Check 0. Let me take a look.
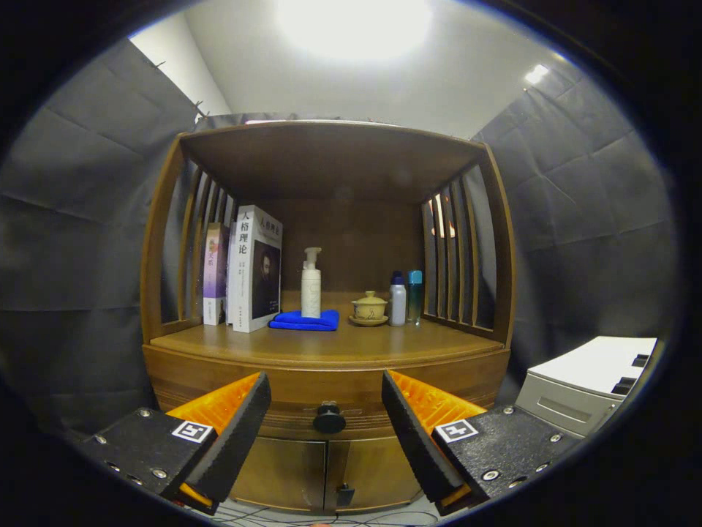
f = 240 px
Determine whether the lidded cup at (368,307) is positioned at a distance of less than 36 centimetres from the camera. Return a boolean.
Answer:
False
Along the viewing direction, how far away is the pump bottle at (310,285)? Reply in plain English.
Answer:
Roughly 51.6 centimetres from the viewpoint.
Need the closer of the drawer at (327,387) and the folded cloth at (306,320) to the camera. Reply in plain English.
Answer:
The drawer is closer to the camera.
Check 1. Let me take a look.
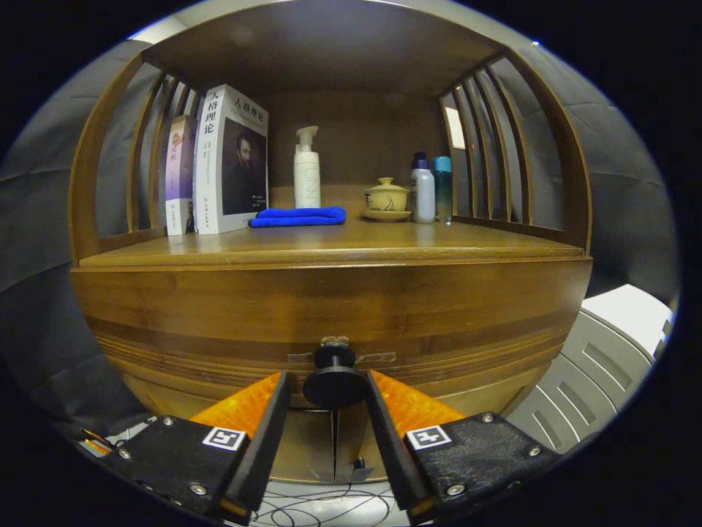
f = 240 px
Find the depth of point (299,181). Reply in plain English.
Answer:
Somewhere near 36.5 centimetres.
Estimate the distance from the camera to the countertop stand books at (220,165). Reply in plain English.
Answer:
Looks like 25.5 centimetres.
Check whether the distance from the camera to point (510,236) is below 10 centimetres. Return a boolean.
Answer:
False
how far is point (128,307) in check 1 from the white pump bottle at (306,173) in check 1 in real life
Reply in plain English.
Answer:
Approximately 33.0 centimetres.
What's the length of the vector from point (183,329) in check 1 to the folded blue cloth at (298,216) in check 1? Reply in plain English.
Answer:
Approximately 23.7 centimetres.
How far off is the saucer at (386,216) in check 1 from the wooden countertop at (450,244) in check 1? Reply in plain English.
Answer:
About 22.1 centimetres.
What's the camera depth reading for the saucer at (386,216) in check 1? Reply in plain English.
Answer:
37.0 centimetres from the camera.
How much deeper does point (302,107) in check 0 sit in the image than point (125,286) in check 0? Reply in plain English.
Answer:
Around 129.5 centimetres deeper.
